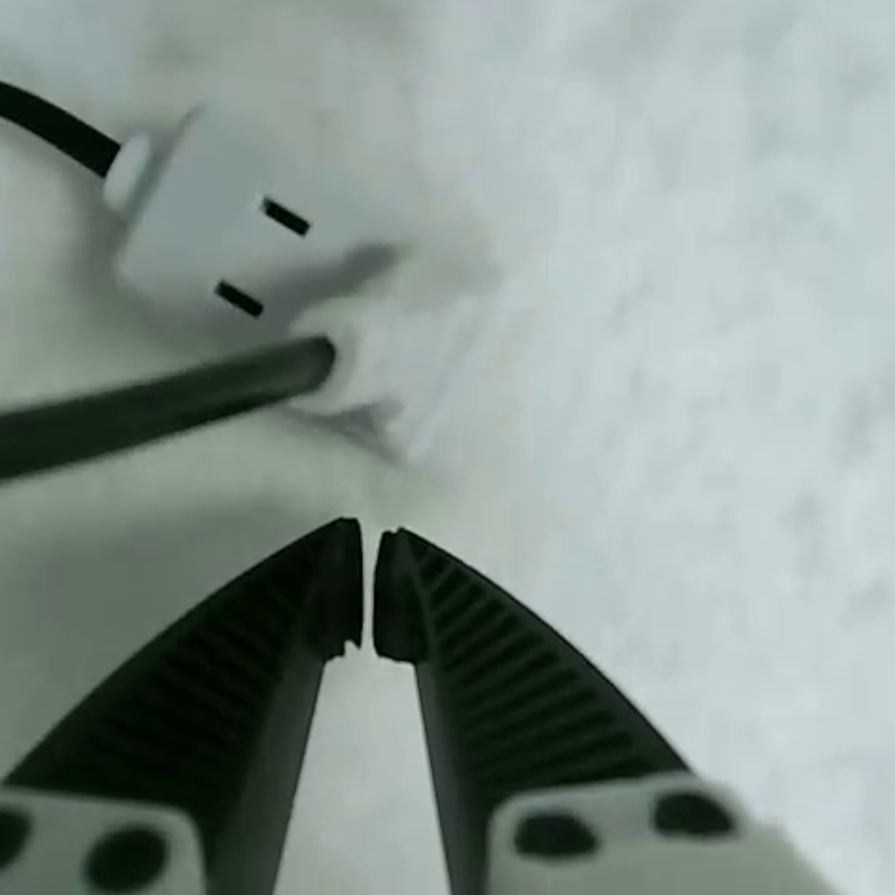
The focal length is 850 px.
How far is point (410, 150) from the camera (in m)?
0.124
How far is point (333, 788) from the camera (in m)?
0.137
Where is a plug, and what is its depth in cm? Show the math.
Position in the image: (248, 235)
Opposite edges: (195, 324), (288, 155)
Size in pixels = sqrt((288 - 195)^2 + (324 - 155)^2) = 193 px
Actual size ≈ 2.8 cm
Depth = focal length * actual size / size in pixels = 850 * 2.8 / 193 = 12.3 cm
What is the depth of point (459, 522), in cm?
13.1
